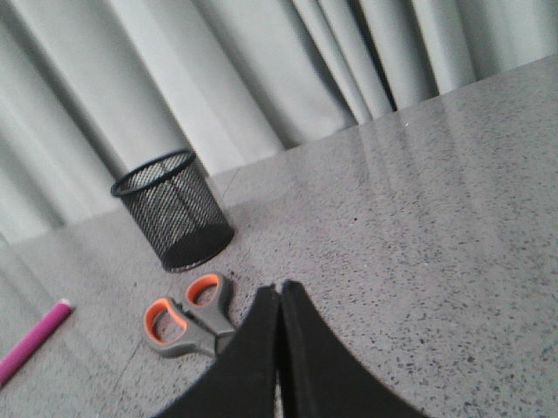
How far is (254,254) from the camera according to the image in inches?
15.41

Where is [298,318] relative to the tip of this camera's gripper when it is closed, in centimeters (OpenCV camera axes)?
(0.3, -0.7, -2.6)

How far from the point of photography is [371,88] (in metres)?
0.59

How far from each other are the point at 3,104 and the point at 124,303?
42.7 centimetres

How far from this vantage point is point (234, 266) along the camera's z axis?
1.268ft

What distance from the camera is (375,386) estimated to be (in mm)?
68

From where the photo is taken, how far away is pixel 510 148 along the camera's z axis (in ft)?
1.21

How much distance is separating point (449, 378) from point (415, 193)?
0.615ft

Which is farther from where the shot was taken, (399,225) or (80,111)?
(80,111)

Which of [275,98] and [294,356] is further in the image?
[275,98]

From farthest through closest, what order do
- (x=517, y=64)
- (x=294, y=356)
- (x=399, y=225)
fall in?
(x=517, y=64) > (x=399, y=225) > (x=294, y=356)

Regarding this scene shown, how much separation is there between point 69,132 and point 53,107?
0.04 meters

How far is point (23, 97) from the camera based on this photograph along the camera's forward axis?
63.7cm

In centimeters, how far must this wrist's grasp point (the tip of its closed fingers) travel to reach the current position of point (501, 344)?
14.7

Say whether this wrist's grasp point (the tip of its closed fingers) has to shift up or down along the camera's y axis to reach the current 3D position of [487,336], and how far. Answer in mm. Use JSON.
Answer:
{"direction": "down", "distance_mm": 37}

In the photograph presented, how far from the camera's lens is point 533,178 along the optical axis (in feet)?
1.04

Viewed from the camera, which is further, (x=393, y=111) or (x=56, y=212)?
(x=56, y=212)

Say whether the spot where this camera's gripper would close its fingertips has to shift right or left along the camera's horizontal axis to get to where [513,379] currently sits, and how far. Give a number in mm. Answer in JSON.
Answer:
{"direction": "right", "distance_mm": 103}

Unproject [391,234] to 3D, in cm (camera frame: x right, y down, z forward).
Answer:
(8.4, 2.7, 32.9)

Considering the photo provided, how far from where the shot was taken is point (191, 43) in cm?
57.2

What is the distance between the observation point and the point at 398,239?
31.9cm

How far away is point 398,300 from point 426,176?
0.516ft

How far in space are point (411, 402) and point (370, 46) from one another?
1.608 ft

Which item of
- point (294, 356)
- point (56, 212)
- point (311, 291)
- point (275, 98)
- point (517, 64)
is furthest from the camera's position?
point (56, 212)

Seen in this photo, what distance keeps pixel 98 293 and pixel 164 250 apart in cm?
9.7

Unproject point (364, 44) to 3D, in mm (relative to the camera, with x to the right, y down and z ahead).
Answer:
(109, -208, 573)

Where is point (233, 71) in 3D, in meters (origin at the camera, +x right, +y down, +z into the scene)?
(-0.070, -0.182, 0.606)
